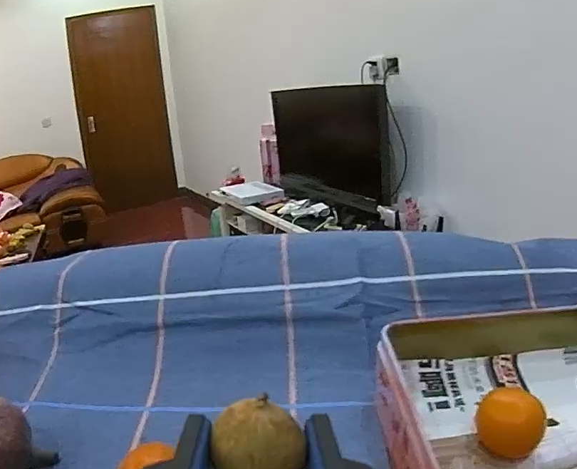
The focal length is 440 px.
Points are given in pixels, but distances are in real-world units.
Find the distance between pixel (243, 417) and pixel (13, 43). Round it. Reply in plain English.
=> A straight line from pixel (243, 417) to pixel (13, 43) would be 15 ft long.
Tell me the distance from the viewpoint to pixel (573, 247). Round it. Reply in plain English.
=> Seen from the camera, pixel (573, 247) lies at a depth of 1 ft.
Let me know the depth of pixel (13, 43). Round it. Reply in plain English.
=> The z-distance from the camera to pixel (13, 43) is 11 ft.
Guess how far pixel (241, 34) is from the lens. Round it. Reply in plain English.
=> The camera is separated from pixel (241, 34) by 9 ft.
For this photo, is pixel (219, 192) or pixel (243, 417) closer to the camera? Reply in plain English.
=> Looking at pixel (219, 192) and pixel (243, 417), what sits nearer the lens is pixel (243, 417).
